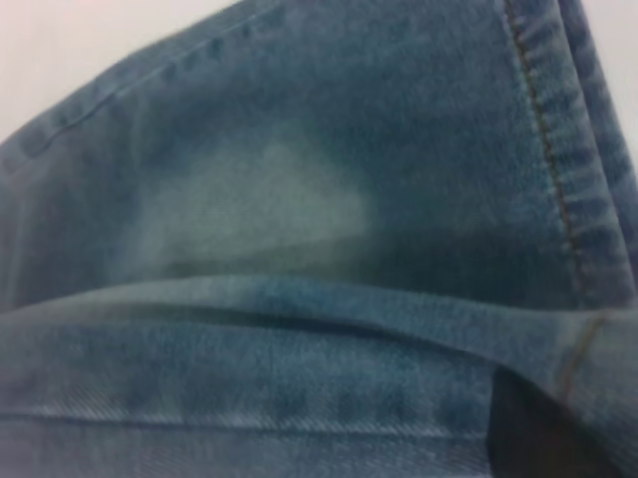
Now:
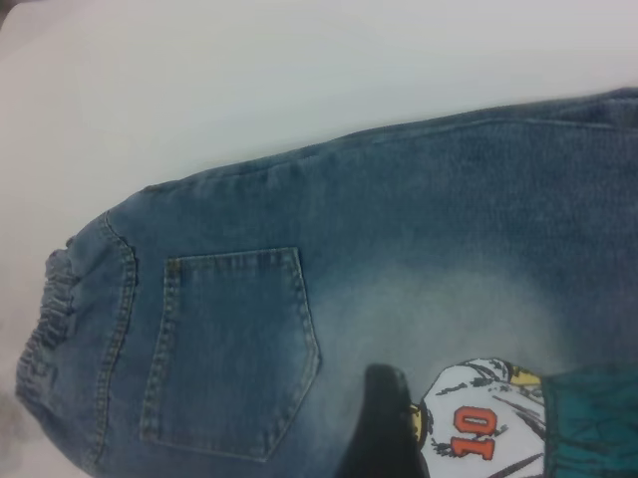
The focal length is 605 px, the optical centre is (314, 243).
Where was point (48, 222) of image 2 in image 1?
out of view
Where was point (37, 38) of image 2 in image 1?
out of view
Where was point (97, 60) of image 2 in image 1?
out of view
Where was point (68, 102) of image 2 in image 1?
out of view
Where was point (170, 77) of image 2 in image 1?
out of view
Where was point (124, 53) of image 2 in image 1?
out of view
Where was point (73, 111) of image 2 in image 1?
out of view
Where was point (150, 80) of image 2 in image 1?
out of view
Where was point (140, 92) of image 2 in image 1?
out of view
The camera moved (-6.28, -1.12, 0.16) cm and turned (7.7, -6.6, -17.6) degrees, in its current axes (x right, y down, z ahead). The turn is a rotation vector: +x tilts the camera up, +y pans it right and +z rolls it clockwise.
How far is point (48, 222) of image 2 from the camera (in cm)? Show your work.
Same point in image 1: out of view, so can't triangulate
Depth by eye: about 53.8 cm
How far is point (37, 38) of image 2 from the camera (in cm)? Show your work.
Same point in image 1: out of view, so can't triangulate
Depth by eye: about 61.9 cm
